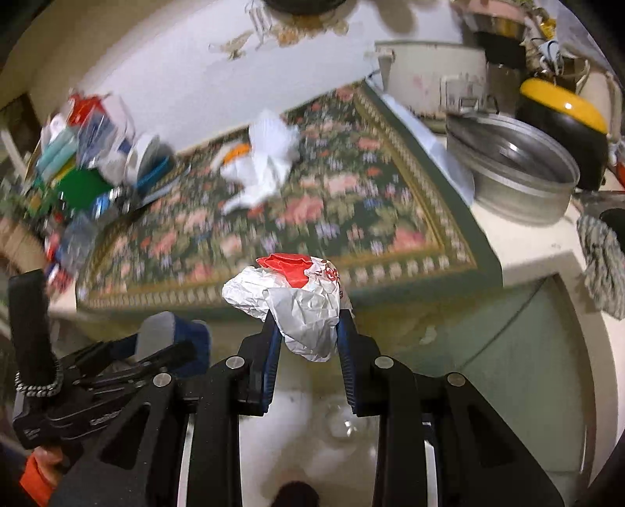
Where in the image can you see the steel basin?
(516, 163)

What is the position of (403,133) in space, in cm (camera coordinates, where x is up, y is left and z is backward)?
(23.4, -18.5, -38.0)

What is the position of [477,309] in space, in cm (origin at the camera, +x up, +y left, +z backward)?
(-4.9, -16.4, -18.1)

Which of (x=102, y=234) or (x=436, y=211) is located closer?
(x=436, y=211)

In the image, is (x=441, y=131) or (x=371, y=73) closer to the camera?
(x=441, y=131)

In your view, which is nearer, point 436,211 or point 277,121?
point 436,211

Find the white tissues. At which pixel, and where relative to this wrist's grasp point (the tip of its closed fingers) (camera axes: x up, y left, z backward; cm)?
(266, 163), offset (18.4, 6.2, -22.3)

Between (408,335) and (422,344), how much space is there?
0.02m

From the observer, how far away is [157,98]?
1.685 feet

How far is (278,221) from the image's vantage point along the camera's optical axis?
1.050 feet

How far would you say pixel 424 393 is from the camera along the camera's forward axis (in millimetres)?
63

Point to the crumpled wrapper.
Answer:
(297, 302)

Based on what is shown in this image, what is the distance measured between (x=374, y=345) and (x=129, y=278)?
1.444 ft

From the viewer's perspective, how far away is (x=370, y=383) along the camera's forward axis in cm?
6.9

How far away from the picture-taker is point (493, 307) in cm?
17.8

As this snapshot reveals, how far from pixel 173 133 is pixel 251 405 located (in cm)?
82.2

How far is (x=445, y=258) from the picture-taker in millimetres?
212

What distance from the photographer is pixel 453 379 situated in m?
0.06

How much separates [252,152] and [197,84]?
1.339ft

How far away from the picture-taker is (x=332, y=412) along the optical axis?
7.06 inches
